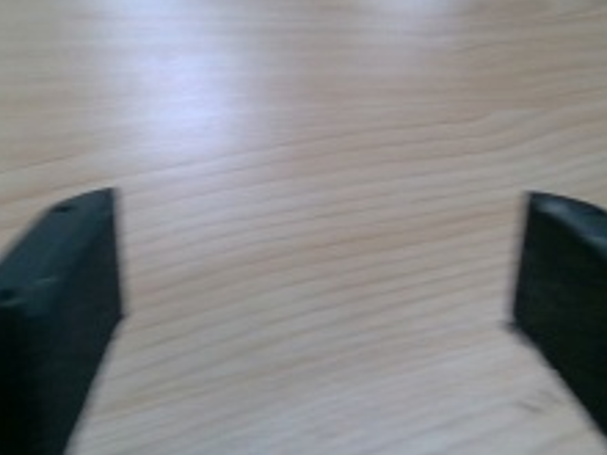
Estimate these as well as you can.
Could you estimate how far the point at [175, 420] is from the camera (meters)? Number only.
0.131
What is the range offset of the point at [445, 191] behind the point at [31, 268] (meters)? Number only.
0.136
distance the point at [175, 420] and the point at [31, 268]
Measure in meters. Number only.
0.071
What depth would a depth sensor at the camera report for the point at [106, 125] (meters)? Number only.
0.198
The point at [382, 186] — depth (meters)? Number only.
0.203
